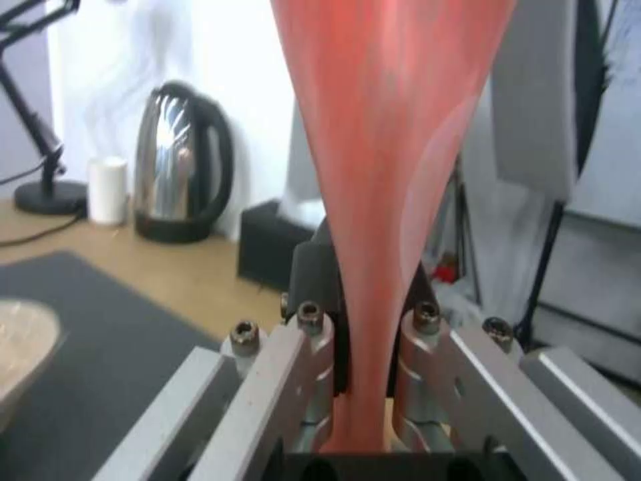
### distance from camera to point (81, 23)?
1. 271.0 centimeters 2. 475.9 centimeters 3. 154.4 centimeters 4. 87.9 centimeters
4.

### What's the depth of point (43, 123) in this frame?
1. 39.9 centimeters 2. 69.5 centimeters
2.

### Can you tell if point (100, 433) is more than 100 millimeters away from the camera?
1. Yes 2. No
1.

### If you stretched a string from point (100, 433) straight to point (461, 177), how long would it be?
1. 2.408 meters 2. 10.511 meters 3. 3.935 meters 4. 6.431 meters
1.

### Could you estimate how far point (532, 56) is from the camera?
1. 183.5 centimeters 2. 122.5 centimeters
2.

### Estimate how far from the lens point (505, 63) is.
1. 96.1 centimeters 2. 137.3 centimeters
2.

